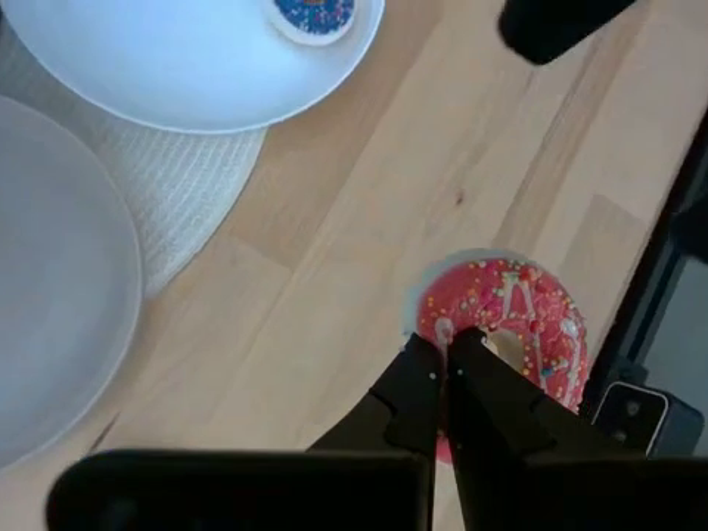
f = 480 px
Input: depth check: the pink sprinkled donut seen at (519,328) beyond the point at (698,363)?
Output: nope
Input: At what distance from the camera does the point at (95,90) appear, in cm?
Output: The camera is 24.4 cm from the point at (95,90).
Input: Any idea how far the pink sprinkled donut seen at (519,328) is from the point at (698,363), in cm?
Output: Straight line: 29.9 cm.
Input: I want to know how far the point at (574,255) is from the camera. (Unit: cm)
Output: It's roughly 29.3 cm from the lens.
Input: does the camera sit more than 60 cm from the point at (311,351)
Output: nope
